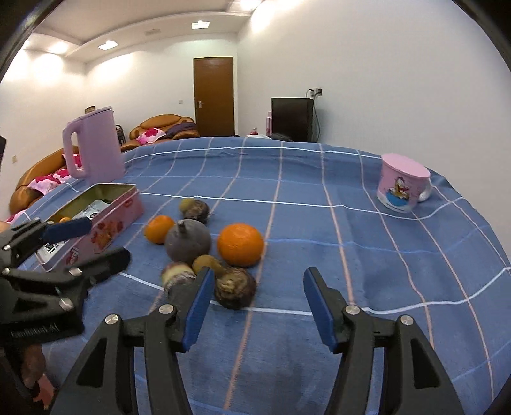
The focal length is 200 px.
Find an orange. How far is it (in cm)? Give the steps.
Position in the image: (240, 244)
Opposite edges: (217, 245), (263, 245)
Apparent size = 263 - 217 = 46 px
True size ≈ 4.5 cm
Distance = focal length * true size / apparent size = 200 * 4.5 / 46 = 19.6 cm
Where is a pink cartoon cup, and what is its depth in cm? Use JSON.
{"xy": [405, 185], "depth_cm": 25.5}
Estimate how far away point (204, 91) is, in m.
3.452
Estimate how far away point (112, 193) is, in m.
0.299
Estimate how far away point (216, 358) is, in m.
0.115
